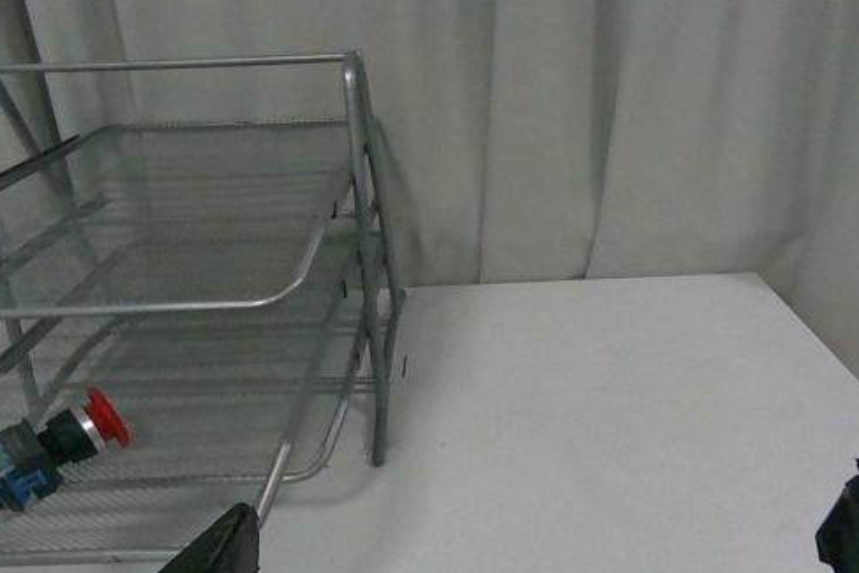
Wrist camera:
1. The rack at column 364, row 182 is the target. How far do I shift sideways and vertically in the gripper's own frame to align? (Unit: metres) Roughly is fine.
left 0.08 / down 0.08
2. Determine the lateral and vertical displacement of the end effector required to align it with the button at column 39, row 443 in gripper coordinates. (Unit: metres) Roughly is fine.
left 0.22 / down 0.15
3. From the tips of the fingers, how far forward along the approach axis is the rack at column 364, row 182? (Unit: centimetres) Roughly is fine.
42
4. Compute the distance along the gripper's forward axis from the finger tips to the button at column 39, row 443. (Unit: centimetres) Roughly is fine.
21
